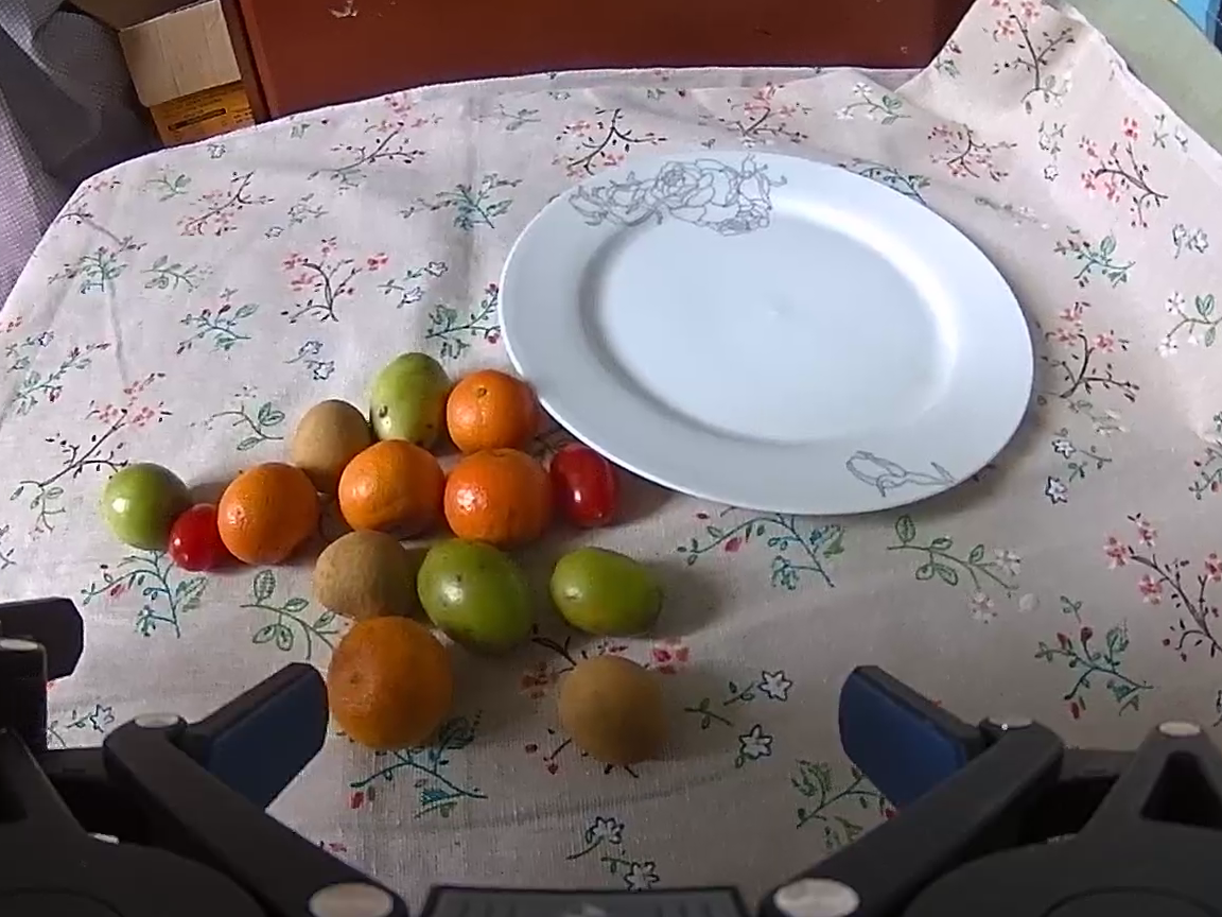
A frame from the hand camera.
farther one between the white plate near (761, 330) and the brown kiwi near (613, 713): white plate
range the brown kiwi near (613, 713) to the white plate near (761, 330) (cm): 16
nearer item, the orange near (389, 671) vs the floral cloth near (1203, 532): orange
